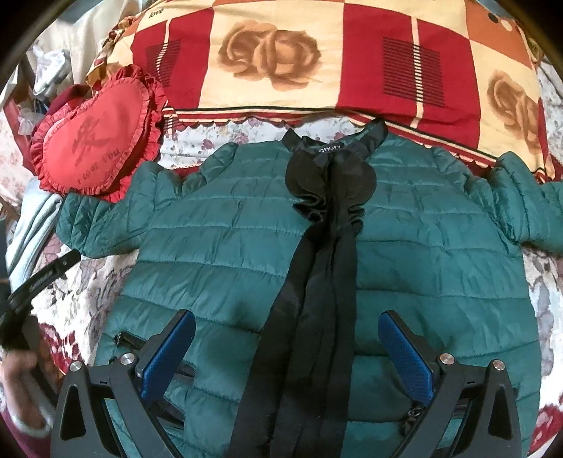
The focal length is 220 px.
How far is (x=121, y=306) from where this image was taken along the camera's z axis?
18.6 cm

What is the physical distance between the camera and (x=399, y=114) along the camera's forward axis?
27.0cm

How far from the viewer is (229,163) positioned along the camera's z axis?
12.96 inches

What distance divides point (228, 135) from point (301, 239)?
0.314m

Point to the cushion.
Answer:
(95,141)

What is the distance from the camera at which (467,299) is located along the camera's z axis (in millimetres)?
122

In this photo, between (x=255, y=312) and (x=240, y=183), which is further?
(x=240, y=183)

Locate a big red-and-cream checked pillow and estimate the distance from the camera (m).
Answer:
[317,63], 0.272 m

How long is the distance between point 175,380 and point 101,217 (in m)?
0.449

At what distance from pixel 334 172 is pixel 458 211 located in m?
0.157

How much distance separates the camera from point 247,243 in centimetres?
19.8

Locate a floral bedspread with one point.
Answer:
(88, 282)

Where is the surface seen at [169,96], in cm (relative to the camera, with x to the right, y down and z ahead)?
(-25.1, -33.8, 34.0)

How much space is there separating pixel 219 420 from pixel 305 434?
0.188 feet

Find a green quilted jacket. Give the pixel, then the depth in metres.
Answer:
(225, 247), 0.200 metres

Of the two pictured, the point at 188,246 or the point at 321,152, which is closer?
the point at 188,246

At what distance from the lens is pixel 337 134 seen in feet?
1.083

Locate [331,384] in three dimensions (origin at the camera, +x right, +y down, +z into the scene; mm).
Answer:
(30, 83, 114)

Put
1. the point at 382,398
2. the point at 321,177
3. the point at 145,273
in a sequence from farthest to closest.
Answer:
the point at 321,177
the point at 145,273
the point at 382,398

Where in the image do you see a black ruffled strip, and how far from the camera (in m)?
[317, 268], 0.165 m

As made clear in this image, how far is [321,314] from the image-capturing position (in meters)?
0.144

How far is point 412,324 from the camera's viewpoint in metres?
0.125
